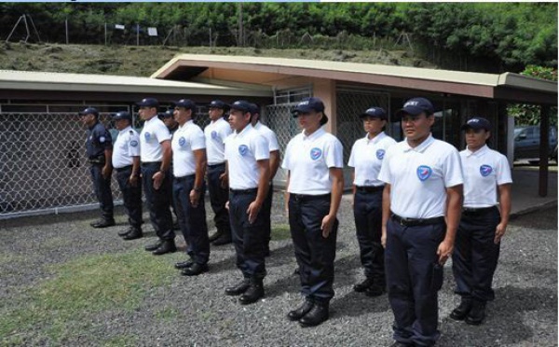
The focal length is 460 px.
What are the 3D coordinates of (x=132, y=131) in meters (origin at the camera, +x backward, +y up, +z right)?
(-6.29, 0.58, -2.01)

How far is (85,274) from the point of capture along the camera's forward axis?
15.9ft

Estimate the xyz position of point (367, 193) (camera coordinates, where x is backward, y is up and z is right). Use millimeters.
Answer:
(-4207, -183, 806)

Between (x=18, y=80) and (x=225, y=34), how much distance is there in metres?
30.4

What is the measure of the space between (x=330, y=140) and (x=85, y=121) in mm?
4791

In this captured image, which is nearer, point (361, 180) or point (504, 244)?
point (361, 180)

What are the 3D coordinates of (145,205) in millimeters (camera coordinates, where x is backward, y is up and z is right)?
(-8969, -627, -2608)

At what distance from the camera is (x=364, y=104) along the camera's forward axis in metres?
9.86

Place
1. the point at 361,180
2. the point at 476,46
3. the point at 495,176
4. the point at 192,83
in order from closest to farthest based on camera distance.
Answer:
1. the point at 495,176
2. the point at 361,180
3. the point at 192,83
4. the point at 476,46

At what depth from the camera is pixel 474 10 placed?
35.0m

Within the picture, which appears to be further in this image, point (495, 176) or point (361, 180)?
point (361, 180)

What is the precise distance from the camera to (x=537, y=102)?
7.77 m

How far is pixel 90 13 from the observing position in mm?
31953

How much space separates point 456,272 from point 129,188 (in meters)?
4.38

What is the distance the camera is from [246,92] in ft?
33.1

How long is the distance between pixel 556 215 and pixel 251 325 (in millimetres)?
6401

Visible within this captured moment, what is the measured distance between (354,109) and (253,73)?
2447mm

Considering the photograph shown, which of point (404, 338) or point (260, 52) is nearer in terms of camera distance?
point (404, 338)

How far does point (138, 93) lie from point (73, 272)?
15.9 ft

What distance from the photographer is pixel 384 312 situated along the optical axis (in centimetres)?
372

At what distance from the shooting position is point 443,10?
34.2 m

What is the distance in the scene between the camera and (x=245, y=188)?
13.2 ft

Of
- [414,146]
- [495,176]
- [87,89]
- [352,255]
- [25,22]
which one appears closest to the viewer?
[414,146]
